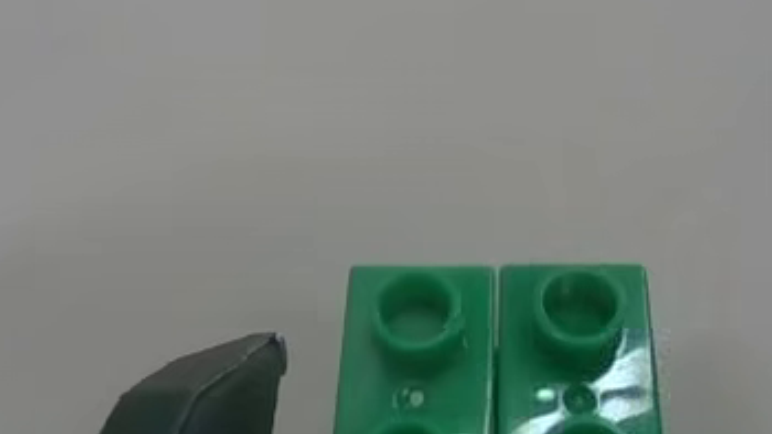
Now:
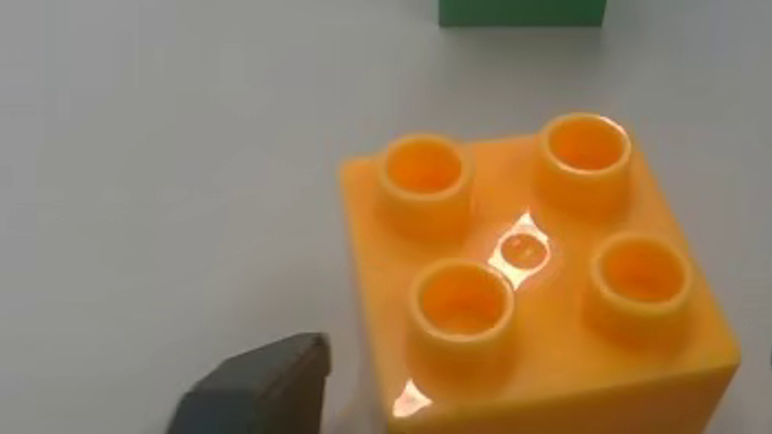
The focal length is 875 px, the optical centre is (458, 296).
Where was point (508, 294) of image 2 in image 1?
moved
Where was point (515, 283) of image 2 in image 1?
moved
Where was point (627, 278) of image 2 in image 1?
moved
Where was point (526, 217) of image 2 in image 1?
moved
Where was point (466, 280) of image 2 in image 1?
moved
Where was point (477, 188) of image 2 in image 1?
moved
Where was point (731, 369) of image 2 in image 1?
moved
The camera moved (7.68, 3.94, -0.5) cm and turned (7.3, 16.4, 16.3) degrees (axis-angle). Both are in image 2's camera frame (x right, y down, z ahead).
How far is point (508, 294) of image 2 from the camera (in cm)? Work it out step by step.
Match in image 1: it moved, so can't triangulate
Estimated depth: about 7.8 cm
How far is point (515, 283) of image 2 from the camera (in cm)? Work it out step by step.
Match in image 1: it moved, so can't triangulate
Estimated depth: about 8.6 cm
